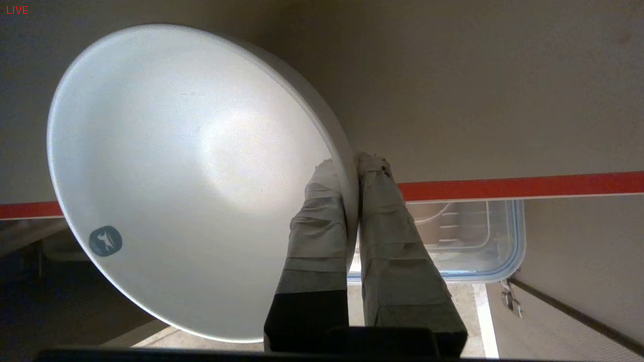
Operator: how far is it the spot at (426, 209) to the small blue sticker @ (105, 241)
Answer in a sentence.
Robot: It's about 32 centimetres.
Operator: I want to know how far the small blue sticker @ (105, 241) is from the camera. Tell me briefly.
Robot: About 14 centimetres from the camera.
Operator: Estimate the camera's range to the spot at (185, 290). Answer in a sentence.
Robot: I'd say 14 centimetres.
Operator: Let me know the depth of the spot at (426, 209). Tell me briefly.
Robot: Roughly 37 centimetres from the viewpoint.
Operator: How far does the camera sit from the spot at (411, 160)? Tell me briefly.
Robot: Approximately 17 centimetres.
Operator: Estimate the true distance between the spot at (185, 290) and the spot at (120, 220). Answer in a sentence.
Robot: The distance is about 4 centimetres.
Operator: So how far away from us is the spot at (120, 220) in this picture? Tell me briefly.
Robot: About 14 centimetres from the camera.
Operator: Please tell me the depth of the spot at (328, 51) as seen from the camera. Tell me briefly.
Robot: Maybe 19 centimetres.
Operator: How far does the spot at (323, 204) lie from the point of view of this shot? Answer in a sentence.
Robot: The depth is 10 centimetres.
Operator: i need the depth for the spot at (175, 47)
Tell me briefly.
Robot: 12 centimetres or so.
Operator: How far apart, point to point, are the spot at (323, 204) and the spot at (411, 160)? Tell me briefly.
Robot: Roughly 9 centimetres in a straight line.
